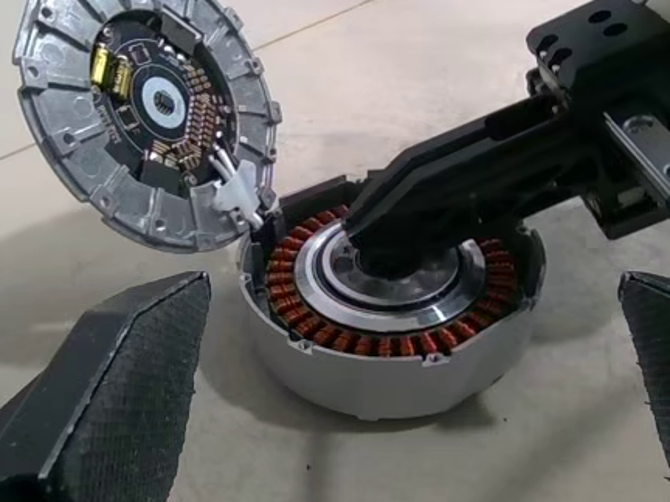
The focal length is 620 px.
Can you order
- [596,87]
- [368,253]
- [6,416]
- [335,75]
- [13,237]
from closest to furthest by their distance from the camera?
[6,416], [596,87], [368,253], [13,237], [335,75]

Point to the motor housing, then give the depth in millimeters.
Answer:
[394, 315], 169 millimeters

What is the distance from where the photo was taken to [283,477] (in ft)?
0.531

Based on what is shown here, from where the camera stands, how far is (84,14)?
157mm

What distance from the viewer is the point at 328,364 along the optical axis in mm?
157

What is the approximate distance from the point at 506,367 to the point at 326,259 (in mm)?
62

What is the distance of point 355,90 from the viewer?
349 mm

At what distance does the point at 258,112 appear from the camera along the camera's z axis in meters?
0.207

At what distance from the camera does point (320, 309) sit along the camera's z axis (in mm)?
172

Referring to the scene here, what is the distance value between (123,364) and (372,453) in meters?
0.109

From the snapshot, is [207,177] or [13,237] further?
[13,237]

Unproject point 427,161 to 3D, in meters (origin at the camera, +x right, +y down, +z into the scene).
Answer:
(0.026, -0.025, 0.172)

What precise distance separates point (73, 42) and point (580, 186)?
13.4 centimetres

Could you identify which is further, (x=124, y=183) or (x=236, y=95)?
(x=236, y=95)

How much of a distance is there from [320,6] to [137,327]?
444mm

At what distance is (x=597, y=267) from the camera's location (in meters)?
0.221

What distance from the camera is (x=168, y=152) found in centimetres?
17.9

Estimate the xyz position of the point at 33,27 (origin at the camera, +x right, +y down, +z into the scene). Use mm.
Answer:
(-71, -53, 144)
